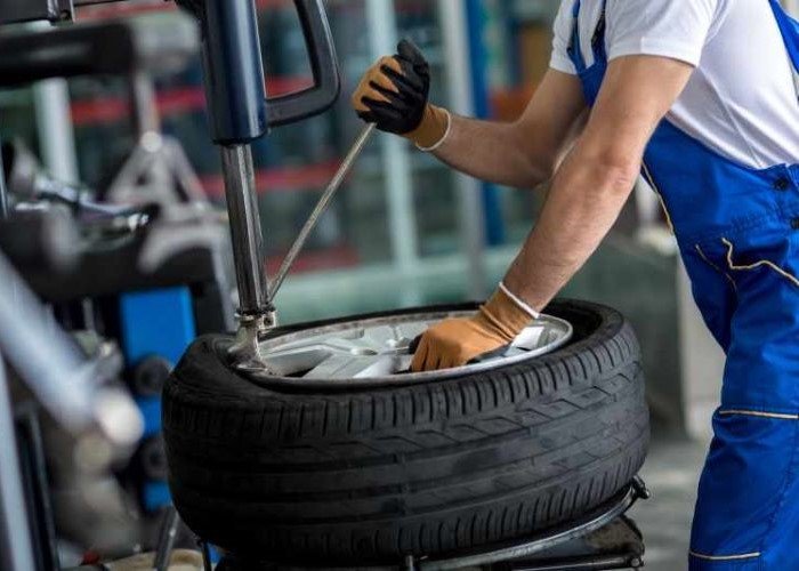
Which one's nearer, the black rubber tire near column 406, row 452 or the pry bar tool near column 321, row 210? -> The black rubber tire.
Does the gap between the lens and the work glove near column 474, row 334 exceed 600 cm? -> No.
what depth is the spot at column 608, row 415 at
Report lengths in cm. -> 262.5 cm.
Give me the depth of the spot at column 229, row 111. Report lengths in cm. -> 257.8 cm.
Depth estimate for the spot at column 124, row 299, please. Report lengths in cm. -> 414.5 cm.
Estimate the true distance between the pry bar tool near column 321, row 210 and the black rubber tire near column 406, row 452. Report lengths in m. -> 0.547 m.
